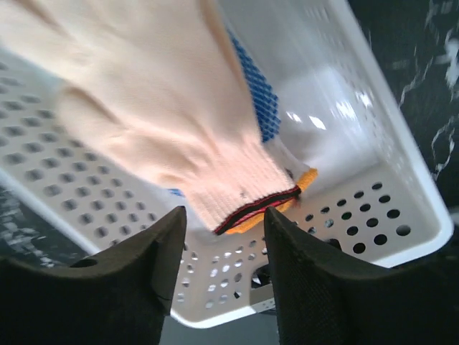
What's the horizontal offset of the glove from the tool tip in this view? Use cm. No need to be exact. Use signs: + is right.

-4

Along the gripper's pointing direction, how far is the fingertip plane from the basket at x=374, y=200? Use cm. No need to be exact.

4

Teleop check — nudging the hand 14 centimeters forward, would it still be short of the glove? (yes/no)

No.

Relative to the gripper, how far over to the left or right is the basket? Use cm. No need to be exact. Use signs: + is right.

+11

